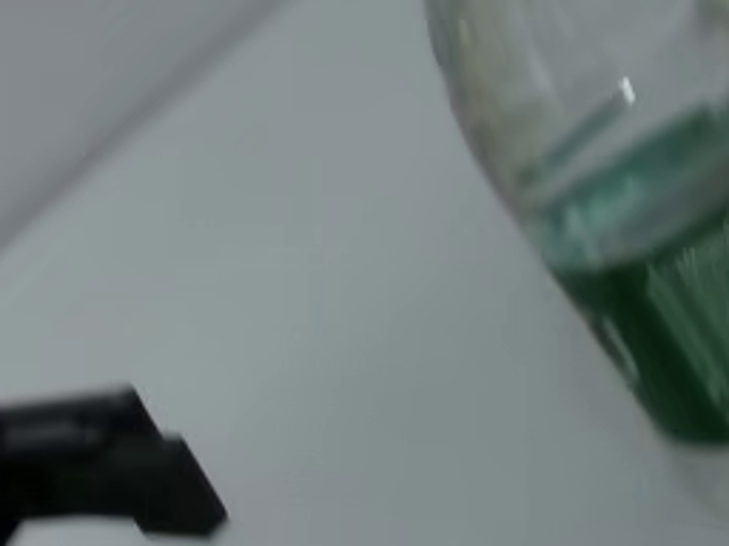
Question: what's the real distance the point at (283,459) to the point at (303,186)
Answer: ~0.191 m

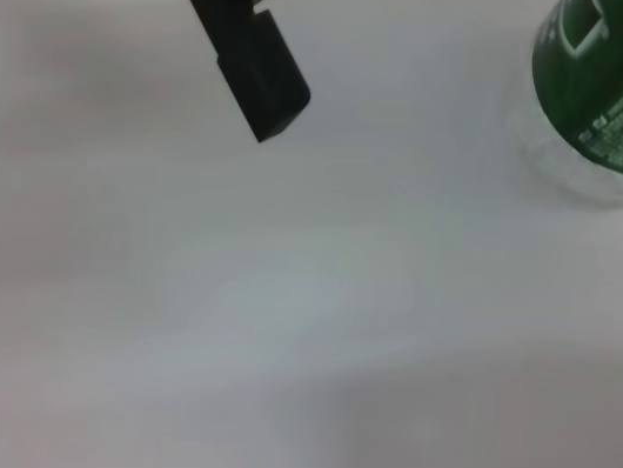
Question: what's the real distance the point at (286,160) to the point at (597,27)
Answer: ~0.092 m

